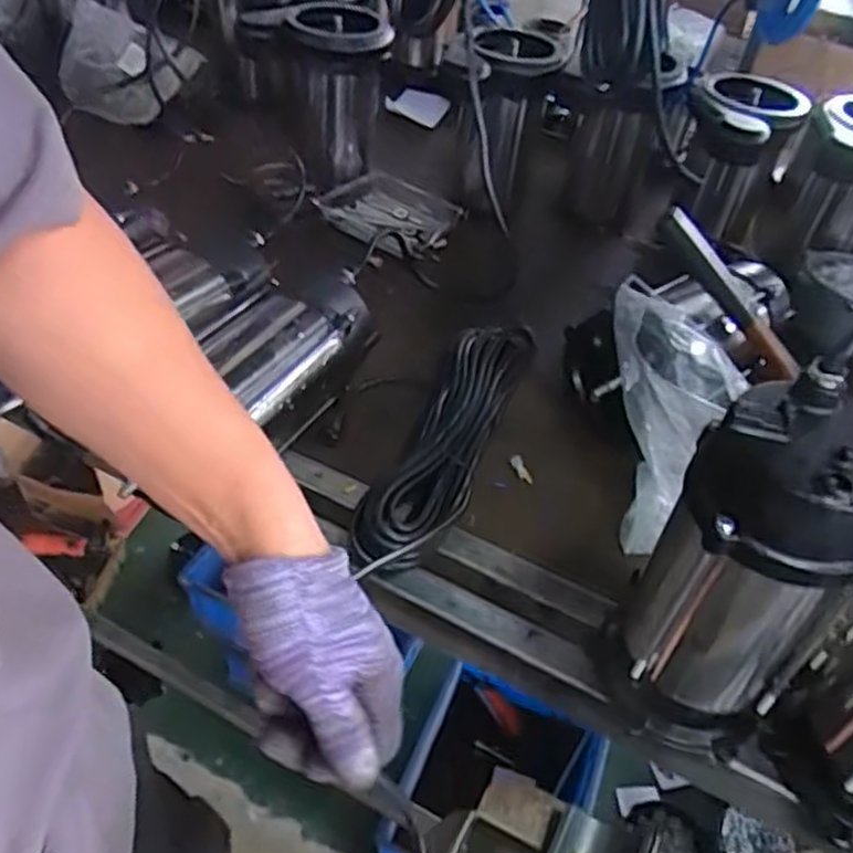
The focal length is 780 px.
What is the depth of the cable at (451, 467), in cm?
80.2
